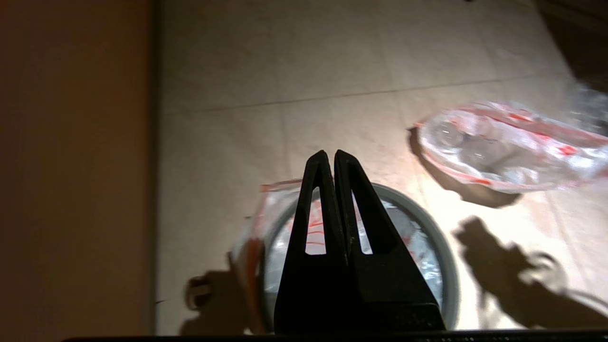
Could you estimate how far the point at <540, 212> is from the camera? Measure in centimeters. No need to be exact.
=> About 72 cm
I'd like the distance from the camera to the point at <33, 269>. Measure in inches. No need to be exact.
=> About 14 in
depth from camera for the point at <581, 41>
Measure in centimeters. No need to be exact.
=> About 90 cm
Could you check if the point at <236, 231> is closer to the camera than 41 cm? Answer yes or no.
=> No
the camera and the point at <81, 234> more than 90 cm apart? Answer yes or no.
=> No
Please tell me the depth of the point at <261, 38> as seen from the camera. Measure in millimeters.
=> About 870 mm
